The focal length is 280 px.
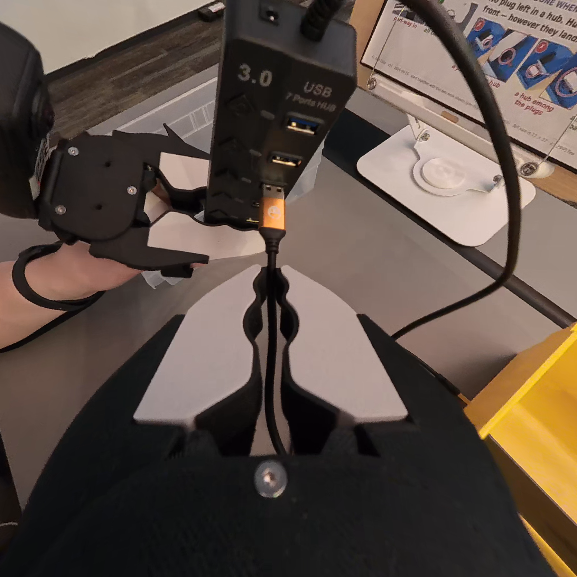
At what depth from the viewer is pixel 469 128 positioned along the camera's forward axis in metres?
0.291

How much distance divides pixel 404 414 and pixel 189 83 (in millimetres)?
749

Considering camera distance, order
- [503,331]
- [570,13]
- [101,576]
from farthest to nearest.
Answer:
1. [503,331]
2. [570,13]
3. [101,576]

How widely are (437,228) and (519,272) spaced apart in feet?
0.367

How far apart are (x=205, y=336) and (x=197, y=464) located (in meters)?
0.040

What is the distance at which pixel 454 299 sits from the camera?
0.361 m

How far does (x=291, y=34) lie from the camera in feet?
0.280

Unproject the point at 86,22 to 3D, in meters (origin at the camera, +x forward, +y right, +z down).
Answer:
(1.880, -1.440, -1.887)

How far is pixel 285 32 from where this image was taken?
0.278 ft

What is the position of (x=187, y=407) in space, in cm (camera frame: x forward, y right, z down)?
(6.6, -2.4, 2.8)

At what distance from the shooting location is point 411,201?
1.393 ft

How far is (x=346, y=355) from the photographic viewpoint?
82 millimetres

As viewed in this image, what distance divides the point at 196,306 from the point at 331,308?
0.159 feet

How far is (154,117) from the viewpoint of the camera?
0.393 metres

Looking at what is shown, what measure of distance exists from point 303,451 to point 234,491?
0.913 feet

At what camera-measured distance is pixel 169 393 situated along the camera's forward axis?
0.225ft

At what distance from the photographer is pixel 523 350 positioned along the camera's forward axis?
33.2 cm

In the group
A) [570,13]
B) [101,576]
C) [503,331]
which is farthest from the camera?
[503,331]

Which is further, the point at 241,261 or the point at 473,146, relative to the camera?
the point at 241,261

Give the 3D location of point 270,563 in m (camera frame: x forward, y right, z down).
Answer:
(0.041, -0.003, 0.040)

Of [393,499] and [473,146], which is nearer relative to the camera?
[393,499]

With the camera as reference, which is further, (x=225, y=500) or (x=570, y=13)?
(x=570, y=13)

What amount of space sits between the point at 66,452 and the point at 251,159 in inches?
4.74
